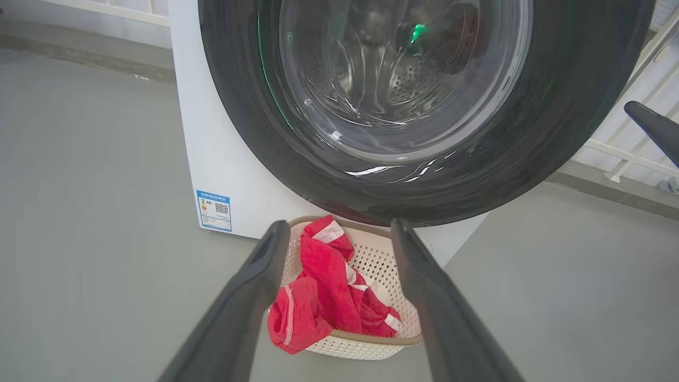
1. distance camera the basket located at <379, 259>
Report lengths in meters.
Approximately 0.600m
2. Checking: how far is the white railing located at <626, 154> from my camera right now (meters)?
Approximately 1.286m
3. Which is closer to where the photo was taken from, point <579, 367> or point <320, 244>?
Point <320, 244>
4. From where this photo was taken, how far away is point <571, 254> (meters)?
Approximately 0.932m
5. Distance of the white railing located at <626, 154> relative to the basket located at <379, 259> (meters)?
Approximately 1.622m
